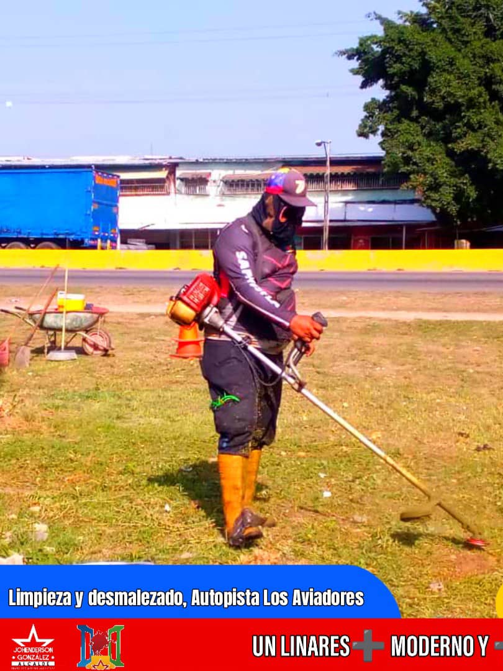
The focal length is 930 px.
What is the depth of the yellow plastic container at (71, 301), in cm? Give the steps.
Endpoints: (56, 301), (86, 301)
Physical size ≈ 37.7 cm
Apparent size = 86 - 56 = 30 px
Distance = focal length * physical size / apparent size = 930 * 37.7 / 30 = 1168.7 cm
